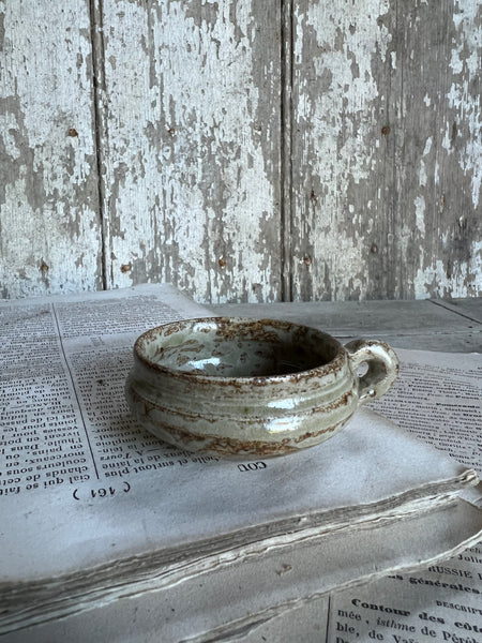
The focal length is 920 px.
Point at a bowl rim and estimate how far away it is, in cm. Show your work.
Location: (241, 378)
Edge pixels: (134, 348), (344, 357)
Apparent span = sqrt((344 - 134)**2 + (357 - 348)**2) = 210 px
Real span ~ 6.8 cm
Depth = focal length * real span / apparent span = 920 * 6.8 / 210 = 29.8 cm
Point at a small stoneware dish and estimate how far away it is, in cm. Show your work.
Location: (252, 384)
Edge pixels: (125, 388), (393, 379)
Apparent span = sqrt((393 - 125)**2 + (388 - 379)**2) = 268 px
Real span ~ 8.8 cm
Depth = focal length * real span / apparent span = 920 * 8.8 / 268 = 30.2 cm
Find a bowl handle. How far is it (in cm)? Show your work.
Location: (376, 367)
Edge pixels: (367, 340), (379, 397)
Apparent span = sqrt((379 - 367)**2 + (397 - 340)**2) = 58 px
Real span ~ 2.1 cm
Depth = focal length * real span / apparent span = 920 * 2.1 / 58 = 33.3 cm
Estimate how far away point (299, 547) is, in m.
0.28
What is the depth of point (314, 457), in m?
0.31
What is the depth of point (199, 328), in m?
0.36
